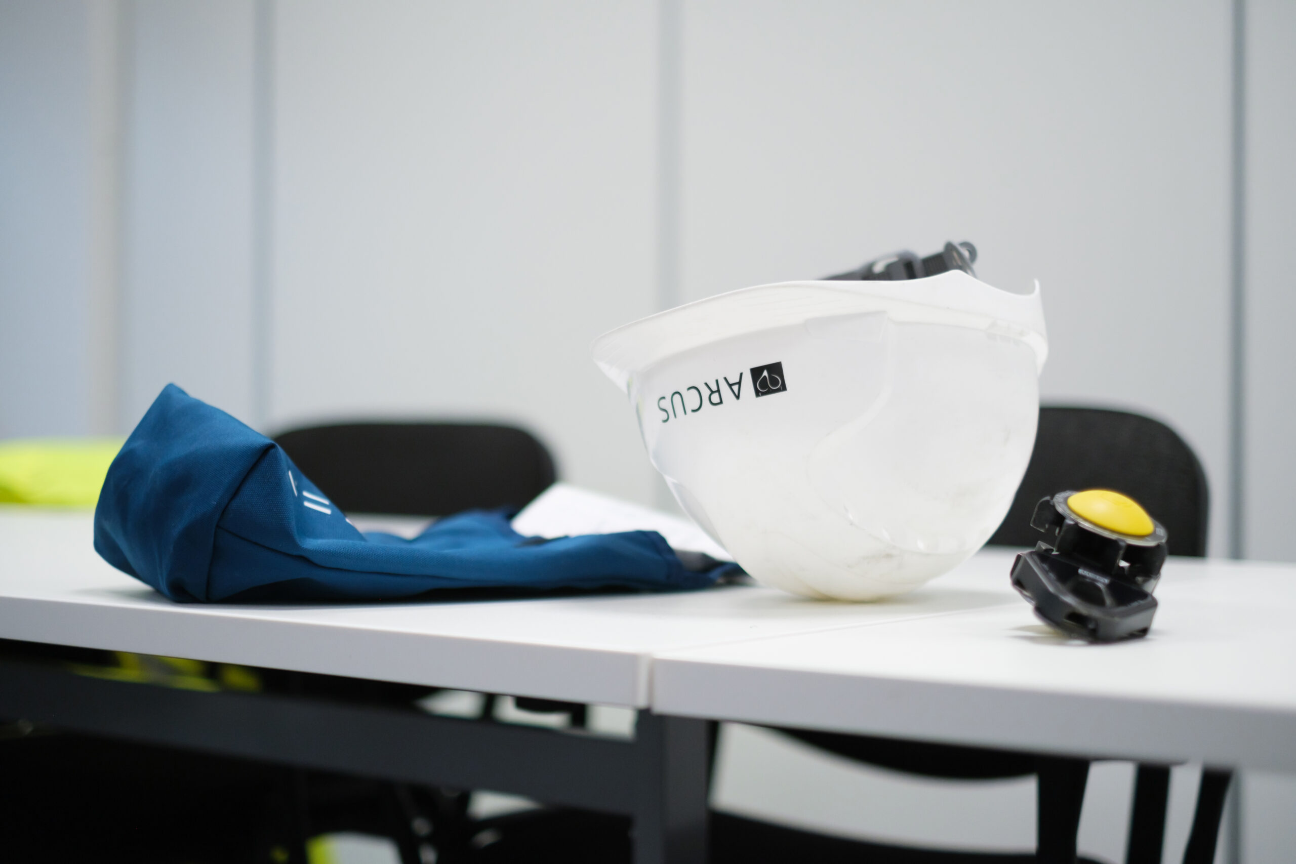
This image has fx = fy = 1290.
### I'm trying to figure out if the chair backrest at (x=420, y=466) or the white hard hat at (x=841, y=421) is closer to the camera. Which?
The white hard hat

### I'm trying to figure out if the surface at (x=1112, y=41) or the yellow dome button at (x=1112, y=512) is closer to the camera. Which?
The yellow dome button at (x=1112, y=512)

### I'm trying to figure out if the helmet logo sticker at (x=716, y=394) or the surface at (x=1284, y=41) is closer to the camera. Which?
The helmet logo sticker at (x=716, y=394)

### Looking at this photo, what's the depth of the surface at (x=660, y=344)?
70.8 cm

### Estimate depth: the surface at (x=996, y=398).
68.1 cm

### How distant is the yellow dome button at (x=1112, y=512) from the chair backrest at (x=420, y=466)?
129.4 cm

